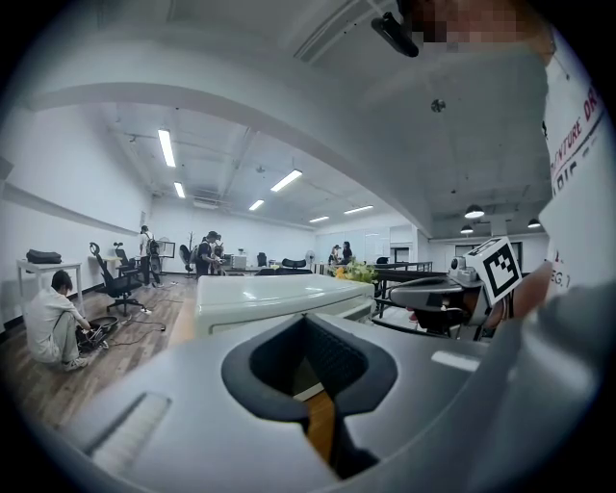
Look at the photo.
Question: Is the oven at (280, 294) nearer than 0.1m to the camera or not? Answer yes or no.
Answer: no

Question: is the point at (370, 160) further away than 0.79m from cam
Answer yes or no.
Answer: yes

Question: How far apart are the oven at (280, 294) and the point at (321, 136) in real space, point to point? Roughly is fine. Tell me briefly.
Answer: They're about 1.5m apart.

